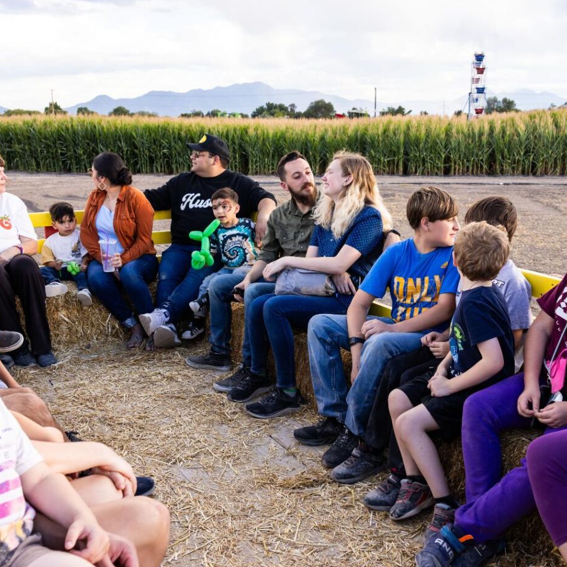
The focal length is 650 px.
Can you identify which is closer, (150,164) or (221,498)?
(221,498)

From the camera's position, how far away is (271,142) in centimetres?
1702

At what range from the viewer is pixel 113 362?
4.77 meters

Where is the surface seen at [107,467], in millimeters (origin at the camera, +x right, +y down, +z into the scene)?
(-519, 543, 1931)

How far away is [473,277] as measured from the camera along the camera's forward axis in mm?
2638

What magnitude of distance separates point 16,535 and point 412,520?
1724mm

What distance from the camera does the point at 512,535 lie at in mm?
2489

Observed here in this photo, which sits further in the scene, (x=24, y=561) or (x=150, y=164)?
(x=150, y=164)

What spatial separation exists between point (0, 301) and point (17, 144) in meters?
16.9

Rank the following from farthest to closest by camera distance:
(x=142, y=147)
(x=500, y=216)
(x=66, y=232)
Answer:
1. (x=142, y=147)
2. (x=66, y=232)
3. (x=500, y=216)

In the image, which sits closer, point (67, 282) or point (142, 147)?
point (67, 282)

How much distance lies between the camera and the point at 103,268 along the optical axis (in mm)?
5070

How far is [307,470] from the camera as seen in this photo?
3.19 meters

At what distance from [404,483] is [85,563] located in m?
1.63

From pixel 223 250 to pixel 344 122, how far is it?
1444cm

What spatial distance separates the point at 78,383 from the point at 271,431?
152 centimetres

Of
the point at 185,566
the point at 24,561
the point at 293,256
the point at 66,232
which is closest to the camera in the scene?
the point at 24,561

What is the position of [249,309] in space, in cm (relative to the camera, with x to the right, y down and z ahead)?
(-21, 16, 400)

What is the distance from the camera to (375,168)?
17381 mm

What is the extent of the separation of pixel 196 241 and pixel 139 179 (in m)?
11.9

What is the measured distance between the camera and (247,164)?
57.8 feet

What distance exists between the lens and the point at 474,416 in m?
2.48

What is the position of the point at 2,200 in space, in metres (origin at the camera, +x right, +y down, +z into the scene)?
(-2.07, -0.61, 4.86)
